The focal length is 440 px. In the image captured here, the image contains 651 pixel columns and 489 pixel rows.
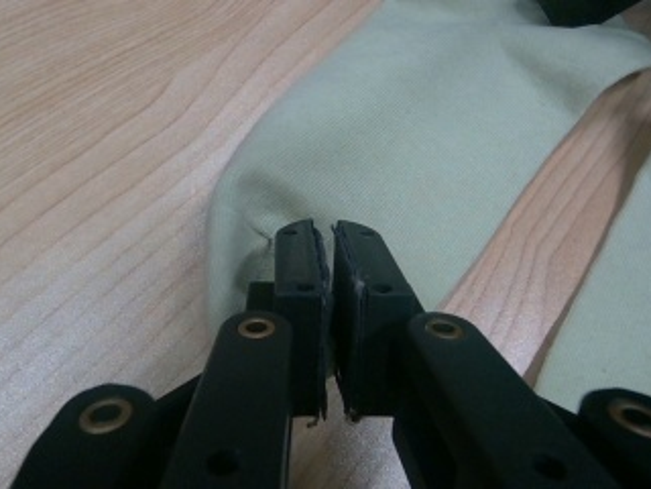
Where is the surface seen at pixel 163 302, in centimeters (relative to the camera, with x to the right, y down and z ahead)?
(-4.0, 1.4, 10.6)

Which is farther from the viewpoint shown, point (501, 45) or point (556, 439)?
point (501, 45)

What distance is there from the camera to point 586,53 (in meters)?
0.154

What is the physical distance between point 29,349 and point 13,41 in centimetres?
10.3

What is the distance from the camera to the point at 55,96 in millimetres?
127

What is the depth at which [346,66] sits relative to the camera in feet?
0.472

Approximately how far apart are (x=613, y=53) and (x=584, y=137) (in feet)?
0.100

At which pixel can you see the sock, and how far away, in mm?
[420, 123], 141 mm

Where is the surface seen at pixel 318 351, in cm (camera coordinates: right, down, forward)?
(-0.1, 1.8, 7.5)

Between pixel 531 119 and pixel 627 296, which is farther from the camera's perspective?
pixel 531 119

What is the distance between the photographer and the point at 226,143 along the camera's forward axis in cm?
12.9

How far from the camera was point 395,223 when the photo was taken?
4.95 inches

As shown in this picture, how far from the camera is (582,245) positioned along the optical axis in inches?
5.21

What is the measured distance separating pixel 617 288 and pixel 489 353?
8.2 centimetres

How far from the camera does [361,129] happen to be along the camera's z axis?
0.133 metres

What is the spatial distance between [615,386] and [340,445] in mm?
70

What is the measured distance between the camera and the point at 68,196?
0.374 ft
